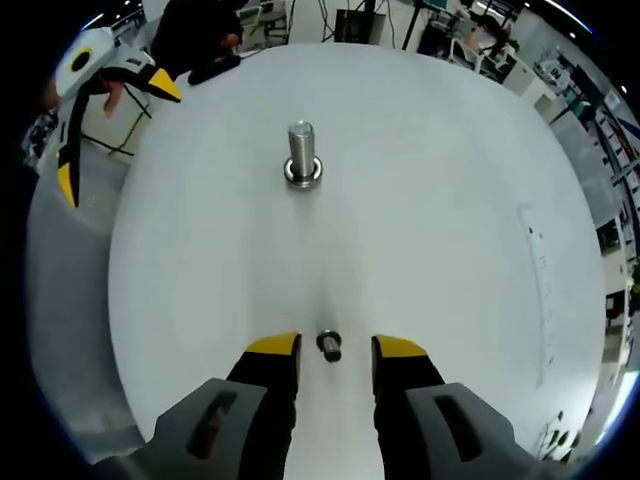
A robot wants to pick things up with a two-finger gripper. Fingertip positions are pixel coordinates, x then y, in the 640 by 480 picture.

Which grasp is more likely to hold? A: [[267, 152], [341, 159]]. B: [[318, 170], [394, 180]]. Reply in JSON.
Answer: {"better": "A", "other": "finger_hits_object"}

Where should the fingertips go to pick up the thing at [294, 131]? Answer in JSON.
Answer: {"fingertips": [[279, 155], [327, 155]]}

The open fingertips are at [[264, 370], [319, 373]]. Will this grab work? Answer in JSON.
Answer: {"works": false, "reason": "misses"}

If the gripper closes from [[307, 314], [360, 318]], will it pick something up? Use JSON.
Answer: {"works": false, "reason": "misses"}

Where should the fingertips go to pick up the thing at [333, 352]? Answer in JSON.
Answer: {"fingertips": [[325, 326], [335, 365]]}

